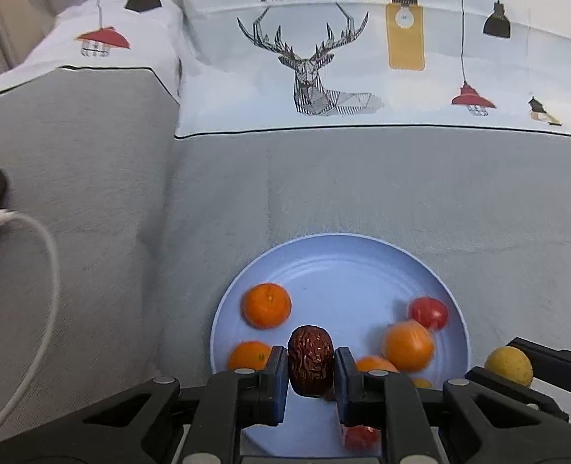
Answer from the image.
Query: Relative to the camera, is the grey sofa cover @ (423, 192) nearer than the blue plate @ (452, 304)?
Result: no
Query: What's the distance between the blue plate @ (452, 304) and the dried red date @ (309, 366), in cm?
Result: approx. 18.2cm
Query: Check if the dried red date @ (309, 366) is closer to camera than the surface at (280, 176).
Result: yes
